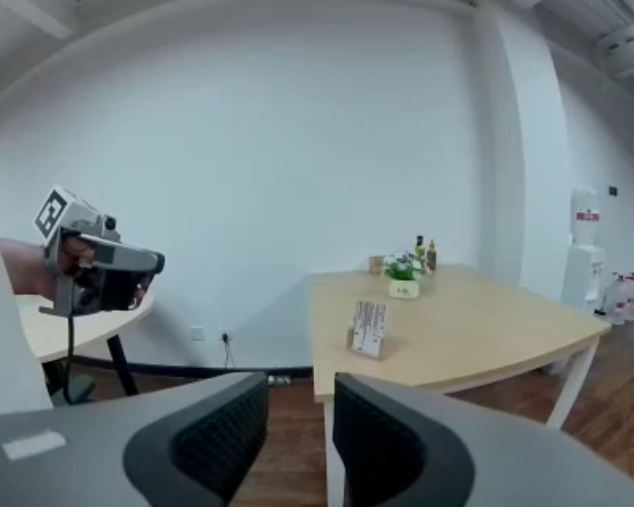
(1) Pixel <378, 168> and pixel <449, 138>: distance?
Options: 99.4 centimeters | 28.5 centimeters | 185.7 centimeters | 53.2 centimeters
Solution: 53.2 centimeters
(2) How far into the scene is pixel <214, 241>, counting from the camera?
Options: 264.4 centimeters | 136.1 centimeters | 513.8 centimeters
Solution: 136.1 centimeters
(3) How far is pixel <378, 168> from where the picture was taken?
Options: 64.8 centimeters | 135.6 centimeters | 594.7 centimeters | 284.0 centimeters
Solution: 135.6 centimeters
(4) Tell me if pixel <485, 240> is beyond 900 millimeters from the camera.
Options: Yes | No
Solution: Yes
